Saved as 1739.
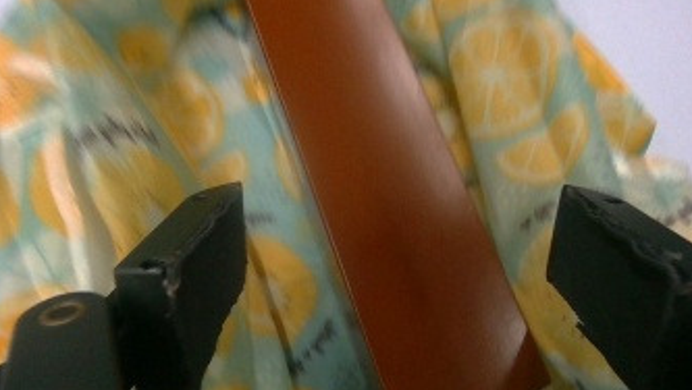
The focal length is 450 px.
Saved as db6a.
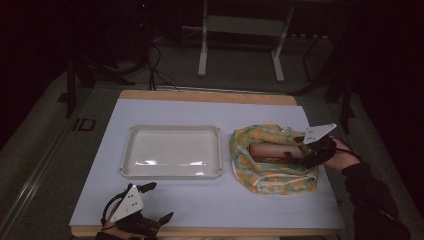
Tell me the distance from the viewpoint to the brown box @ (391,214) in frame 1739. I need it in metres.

About 0.141 m

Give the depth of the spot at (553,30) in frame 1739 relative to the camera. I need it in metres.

About 0.152 m

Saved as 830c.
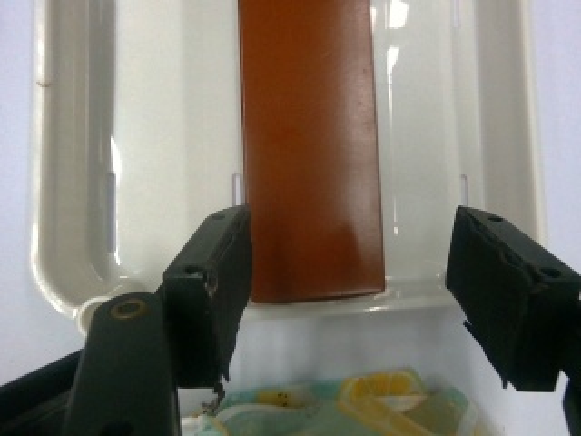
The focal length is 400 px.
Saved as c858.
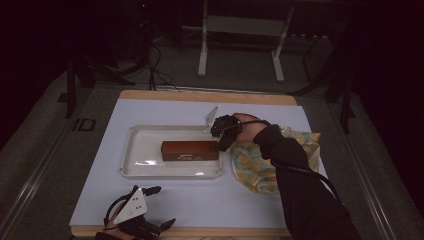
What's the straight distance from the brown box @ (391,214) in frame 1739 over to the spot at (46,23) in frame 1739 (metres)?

About 0.108 m

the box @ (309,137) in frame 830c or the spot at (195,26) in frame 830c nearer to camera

The box @ (309,137) in frame 830c

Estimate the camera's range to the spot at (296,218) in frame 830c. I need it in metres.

About 0.135 m

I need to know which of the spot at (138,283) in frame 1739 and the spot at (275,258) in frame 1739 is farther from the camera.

The spot at (275,258) in frame 1739

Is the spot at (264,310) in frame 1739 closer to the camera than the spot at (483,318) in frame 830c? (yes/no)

No

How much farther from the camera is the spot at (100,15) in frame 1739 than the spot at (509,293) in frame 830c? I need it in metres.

0.080 m

